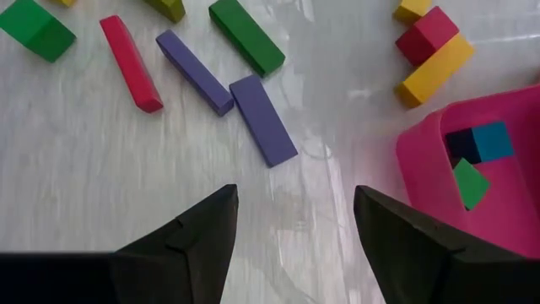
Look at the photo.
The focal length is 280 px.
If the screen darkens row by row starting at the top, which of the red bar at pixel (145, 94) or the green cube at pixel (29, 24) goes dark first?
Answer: The green cube
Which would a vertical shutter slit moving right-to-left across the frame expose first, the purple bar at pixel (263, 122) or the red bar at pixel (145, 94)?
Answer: The purple bar
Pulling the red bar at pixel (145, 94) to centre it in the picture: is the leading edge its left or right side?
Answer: Right
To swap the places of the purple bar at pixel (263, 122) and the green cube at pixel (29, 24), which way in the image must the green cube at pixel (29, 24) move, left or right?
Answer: Right
